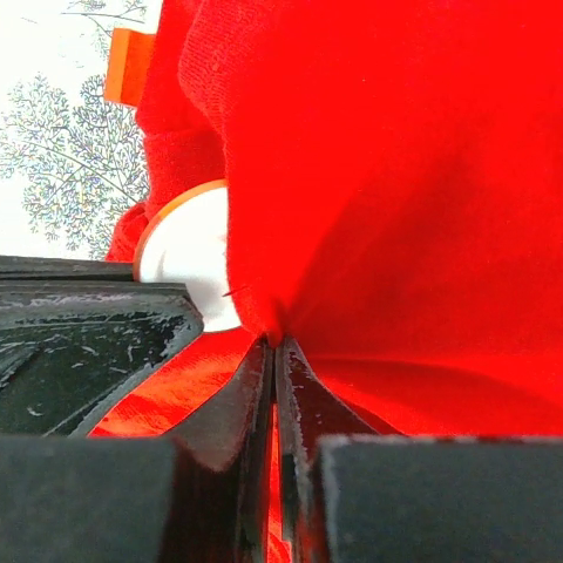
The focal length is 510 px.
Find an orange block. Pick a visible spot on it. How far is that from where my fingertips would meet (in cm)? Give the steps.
Where the fingertips would meet: pixel (275, 350), depth: about 14.9 cm
Orange block: pixel (129, 55), depth: about 17.1 cm
Forward = object depth - fingertip depth = 17.1 - 14.9 = 2.2 cm
Right of the fingertips: about -5.0 cm
Down from the fingertips: about -9.7 cm
Straight-line distance = sqrt(forward^2 + right^2 + down^2) = sqrt(2.2^2 + (-5.0)^2 + (-9.7)^2) = 11.1 cm
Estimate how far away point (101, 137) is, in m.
0.217
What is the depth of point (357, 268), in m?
0.148
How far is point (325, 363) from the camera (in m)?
0.159
